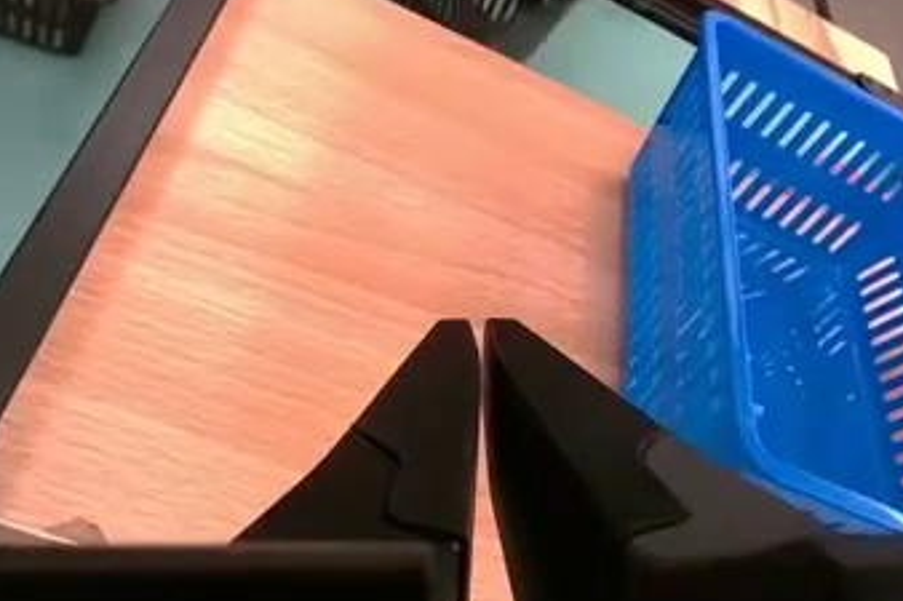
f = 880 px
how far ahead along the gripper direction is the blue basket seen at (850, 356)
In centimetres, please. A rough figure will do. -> 15 cm
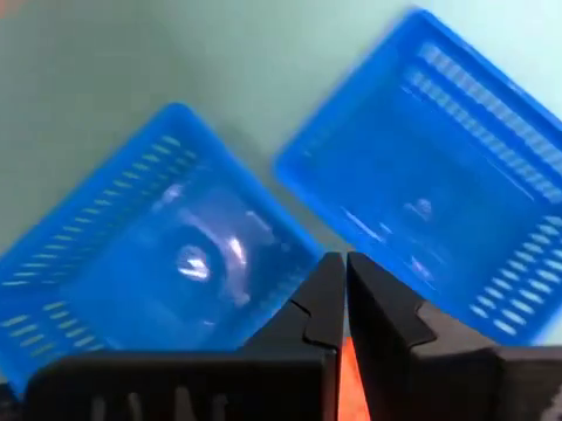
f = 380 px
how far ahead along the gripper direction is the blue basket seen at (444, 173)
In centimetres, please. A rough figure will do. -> 14 cm
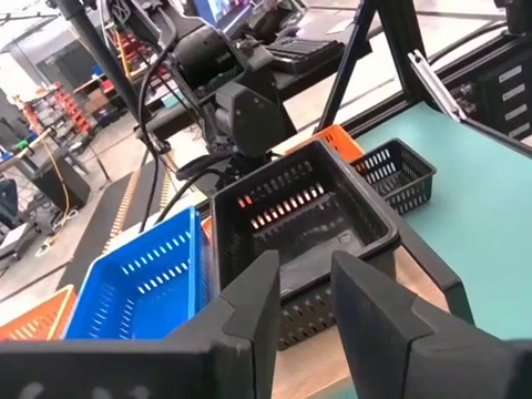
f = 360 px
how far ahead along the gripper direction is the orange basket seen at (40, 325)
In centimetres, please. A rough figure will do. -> 18 cm
